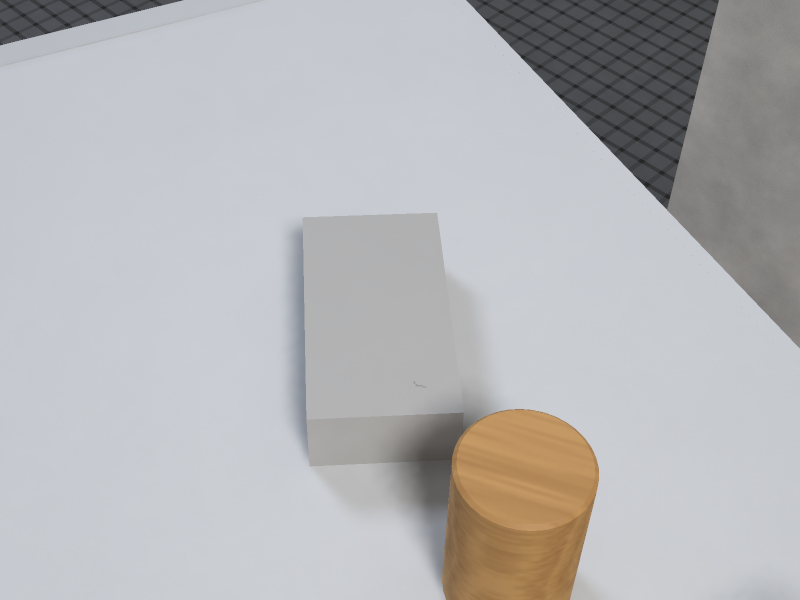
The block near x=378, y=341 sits 0.238 meters from the camera.
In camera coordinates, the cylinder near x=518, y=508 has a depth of 0.185 meters.
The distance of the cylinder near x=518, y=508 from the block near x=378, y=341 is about 0.063 meters.
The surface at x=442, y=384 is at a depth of 0.230 meters.
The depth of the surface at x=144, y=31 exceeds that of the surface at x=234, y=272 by 0.065 meters.
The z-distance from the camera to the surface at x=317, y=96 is 0.318 meters.
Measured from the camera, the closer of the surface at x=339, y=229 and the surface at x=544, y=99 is the surface at x=339, y=229.
